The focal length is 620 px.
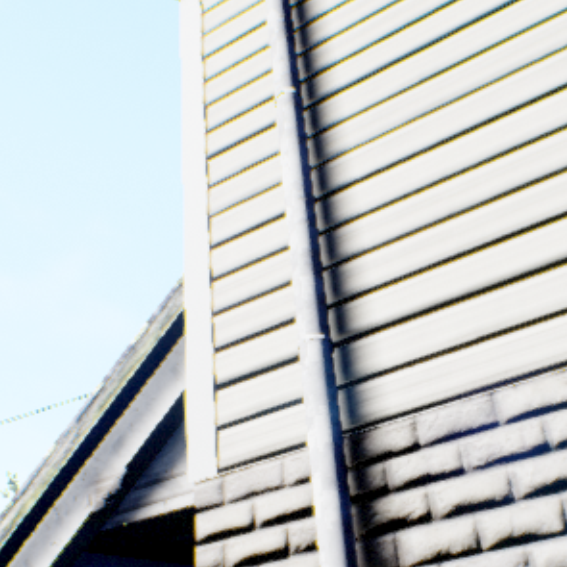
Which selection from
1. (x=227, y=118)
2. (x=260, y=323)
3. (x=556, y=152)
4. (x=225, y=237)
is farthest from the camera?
(x=227, y=118)

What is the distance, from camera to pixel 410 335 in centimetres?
205

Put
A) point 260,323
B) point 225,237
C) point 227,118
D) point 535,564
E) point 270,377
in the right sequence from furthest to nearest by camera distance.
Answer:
point 227,118, point 225,237, point 260,323, point 270,377, point 535,564

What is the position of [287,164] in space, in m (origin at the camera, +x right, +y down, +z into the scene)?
(0.03, -0.44, 2.58)

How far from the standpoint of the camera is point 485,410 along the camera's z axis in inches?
69.5

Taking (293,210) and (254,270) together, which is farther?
(254,270)

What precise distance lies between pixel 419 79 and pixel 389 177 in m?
0.45

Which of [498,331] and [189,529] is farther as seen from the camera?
[189,529]

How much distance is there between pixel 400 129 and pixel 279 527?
1.57m

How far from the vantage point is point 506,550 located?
60.1 inches

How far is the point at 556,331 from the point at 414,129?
1.06 meters

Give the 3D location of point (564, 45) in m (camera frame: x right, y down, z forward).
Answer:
(1.01, -0.83, 2.27)

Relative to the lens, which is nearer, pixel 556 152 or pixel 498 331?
pixel 498 331

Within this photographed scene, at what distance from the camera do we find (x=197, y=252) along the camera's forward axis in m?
2.82

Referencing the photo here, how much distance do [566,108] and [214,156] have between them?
5.19 ft

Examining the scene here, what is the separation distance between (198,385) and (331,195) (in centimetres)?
91

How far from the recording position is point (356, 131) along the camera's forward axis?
104 inches

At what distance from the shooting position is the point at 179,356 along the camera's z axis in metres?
2.76

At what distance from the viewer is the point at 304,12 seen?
3.21m

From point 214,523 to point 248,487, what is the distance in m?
0.18

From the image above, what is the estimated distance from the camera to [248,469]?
2.15 m

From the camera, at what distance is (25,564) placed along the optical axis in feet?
8.82

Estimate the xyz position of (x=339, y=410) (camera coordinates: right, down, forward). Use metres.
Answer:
(0.18, 0.42, 1.99)
